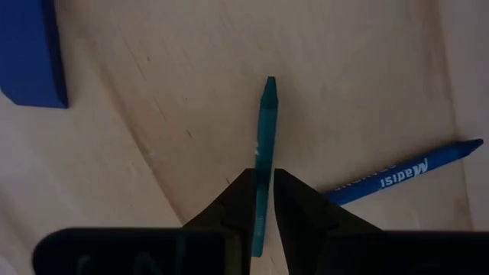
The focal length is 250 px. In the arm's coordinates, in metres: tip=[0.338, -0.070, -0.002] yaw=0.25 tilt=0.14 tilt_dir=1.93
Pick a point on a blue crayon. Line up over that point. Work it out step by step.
Blue crayon: pixel (397, 177)
Going straight down, the gripper lands at: (267, 175)
Offset right in the image ~ 0.059 m
Offset up in the image ~ 0.001 m
Image right, in the arm's axes = (cos(yaw), sin(yaw)) = (cos(0.25), sin(0.25)) = (0.969, 0.247)
Image up, in the arm's axes = (-sin(yaw), cos(yaw)) = (-0.247, 0.969)
Move = offset right * image right + offset up * image up = 0.059 * (0.969, 0.247) + 0.001 * (-0.247, 0.969) = (0.057, 0.016) m
New position = tip + move = (0.338, -0.070) + (0.057, 0.016) = (0.395, -0.054) m
Distance to move = sqrt(0.057**2 + 0.016**2) = 0.059 m
Lined up to begin with (within 0.02 m)? 0.059 >= 0.02, so no
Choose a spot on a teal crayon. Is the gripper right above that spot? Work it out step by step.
Teal crayon: pixel (265, 130)
Going straight down, the gripper lands at: (267, 175)
Offset right in the image ~ -0.001 m
Offset up in the image ~ 0.023 m
Image right, in the arm's axes = (cos(yaw), sin(yaw)) = (cos(0.25), sin(0.25)) = (0.969, 0.247)
Image up, in the arm's axes = (-sin(yaw), cos(yaw)) = (-0.247, 0.969)
Move = offset right * image right + offset up * image up = -0.001 * (0.969, 0.247) + 0.023 * (-0.247, 0.969) = (-0.007, 0.022) m
New position = tip + move = (0.338, -0.070) + (-0.007, 0.022) = (0.331, -0.048) m
Distance to move = sqrt((-0.007)**2 + 0.022**2) = 0.023 m
Lined up (within 0.02 m)? 0.023 >= 0.02, so no
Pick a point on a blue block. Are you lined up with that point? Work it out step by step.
Blue block: pixel (30, 53)
Going straight down, the gripper lands at: (267, 175)
Offset right in the image ~ -0.091 m
Offset up in the image ~ 0.054 m
Image right, in the arm's axes = (cos(yaw), sin(yaw)) = (cos(0.25), sin(0.25)) = (0.969, 0.247)
Image up, in the arm's axes = (-sin(yaw), cos(yaw)) = (-0.247, 0.969)
Move = offset right * image right + offset up * image up = -0.091 * (0.969, 0.247) + 0.054 * (-0.247, 0.969) = (-0.102, 0.030) m
New position = tip + move = (0.338, -0.070) + (-0.102, 0.030) = (0.236, -0.040) m
Distance to move = sqrt((-0.102)**2 + 0.030**2) = 0.106 m
Lined up (within 0.02 m)? 0.106 >= 0.02, so no
